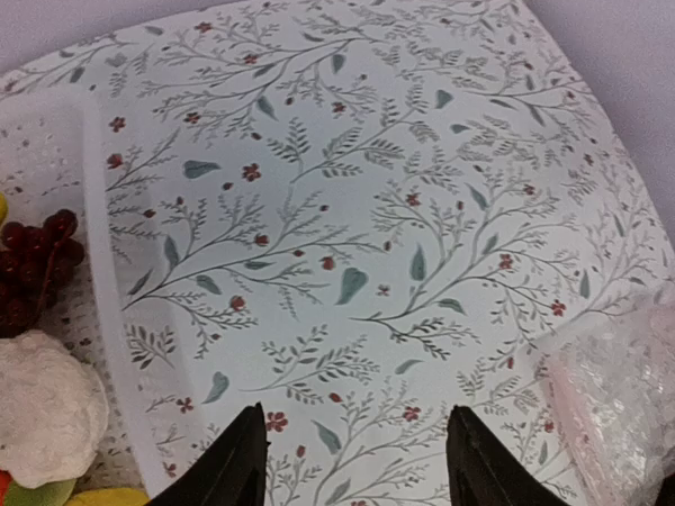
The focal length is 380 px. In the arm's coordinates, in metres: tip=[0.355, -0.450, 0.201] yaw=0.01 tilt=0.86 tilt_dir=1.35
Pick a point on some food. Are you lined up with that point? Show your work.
Food: pixel (41, 259)
Spot straight below the gripper: (293, 394)
Gap right in the image ≈ -0.183 m
Gap up in the image ≈ 0.068 m
Image right, in the arm's axes = (cos(yaw), sin(yaw)) = (cos(0.01), sin(0.01)) = (1.000, 0.010)
Image up, in the arm's axes = (-sin(yaw), cos(yaw)) = (-0.010, 1.000)
Move = gap right · image right + gap up · image up = -0.183 · (1.000, 0.010) + 0.068 · (-0.010, 1.000) = (-0.184, 0.066) m
Goal = tip + move = (0.355, -0.450) + (-0.184, 0.066) = (0.171, -0.384) m
Length of the move = √((-0.184)² + 0.066²) = 0.195 m
Lined up (within 0.02 m)? 0.195 ≥ 0.02, so no
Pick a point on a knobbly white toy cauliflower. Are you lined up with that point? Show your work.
Knobbly white toy cauliflower: pixel (53, 404)
Spot straight below the gripper: (293, 394)
Gap right in the image ≈ -0.155 m
Gap up in the image ≈ -0.022 m
Image right, in the arm's axes = (cos(yaw), sin(yaw)) = (cos(0.01), sin(0.01)) = (1.000, 0.010)
Image up, in the arm's axes = (-sin(yaw), cos(yaw)) = (-0.010, 1.000)
Move = gap right · image right + gap up · image up = -0.155 · (1.000, 0.010) + (-0.022) · (-0.010, 1.000) = (-0.155, -0.024) m
Goal = tip + move = (0.355, -0.450) + (-0.155, -0.024) = (0.200, -0.474) m
Length of the move = √((-0.155)² + (-0.024)²) = 0.157 m
Lined up (within 0.02 m)? 0.157 ≥ 0.02, so no
